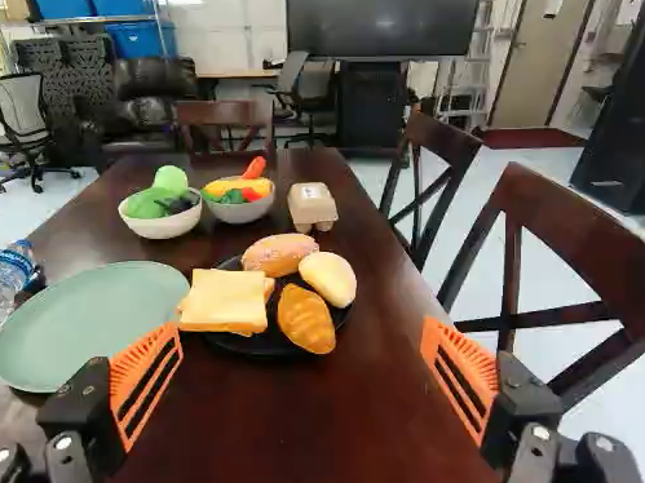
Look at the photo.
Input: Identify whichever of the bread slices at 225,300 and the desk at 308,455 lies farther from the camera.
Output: the bread slices
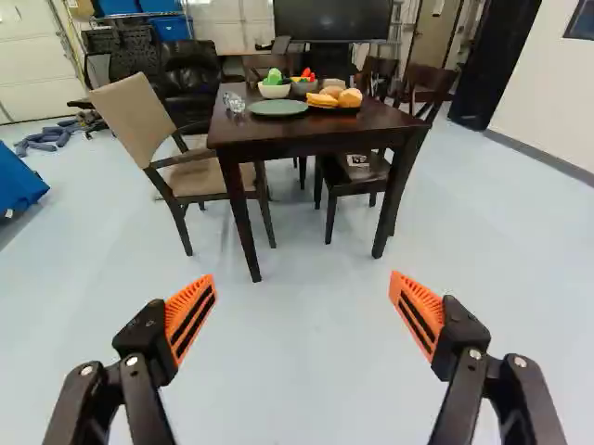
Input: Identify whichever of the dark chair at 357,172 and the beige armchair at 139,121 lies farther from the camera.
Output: the dark chair
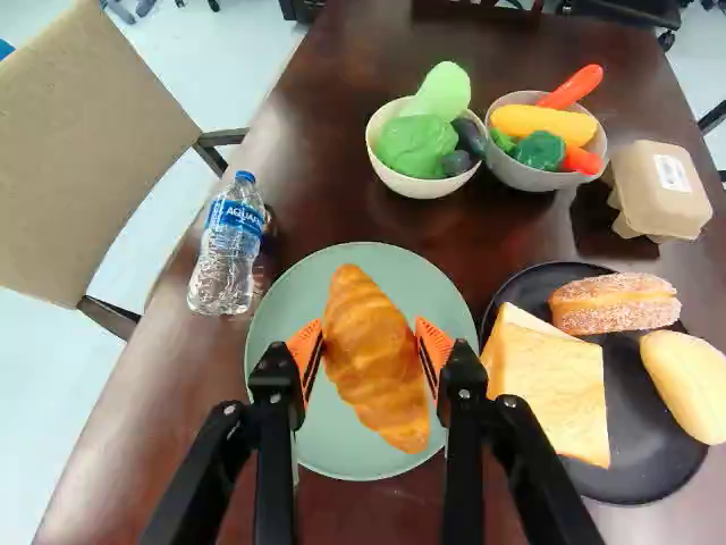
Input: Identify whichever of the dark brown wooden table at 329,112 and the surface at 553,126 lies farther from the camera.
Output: the dark brown wooden table at 329,112
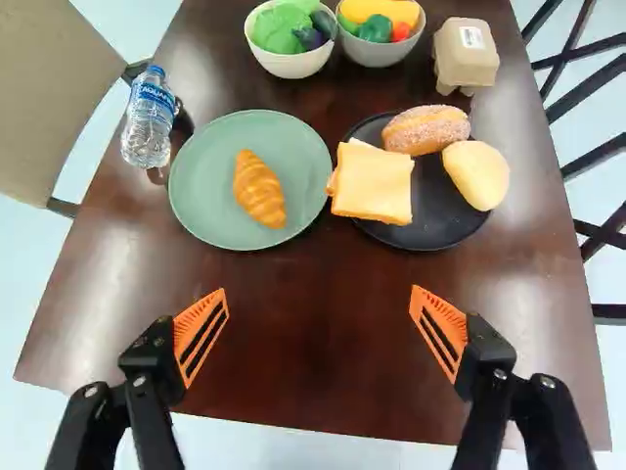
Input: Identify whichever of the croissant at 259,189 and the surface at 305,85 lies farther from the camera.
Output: the surface at 305,85
